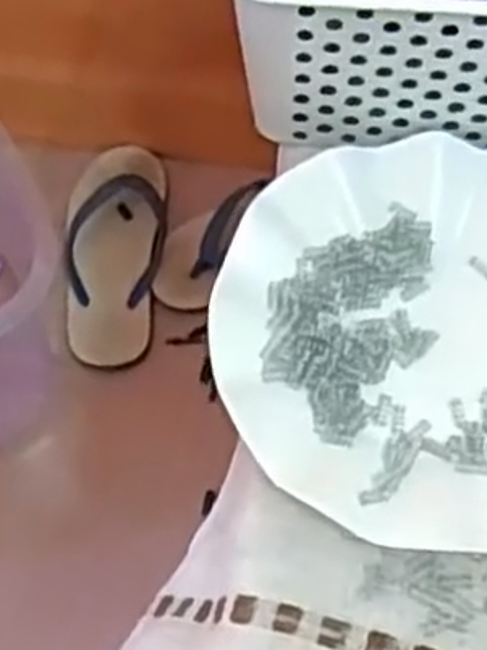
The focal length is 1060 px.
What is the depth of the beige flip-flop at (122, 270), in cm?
103.4
